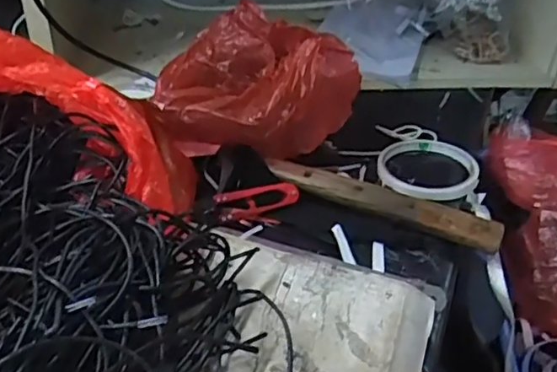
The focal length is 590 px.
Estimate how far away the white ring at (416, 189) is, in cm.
52.7
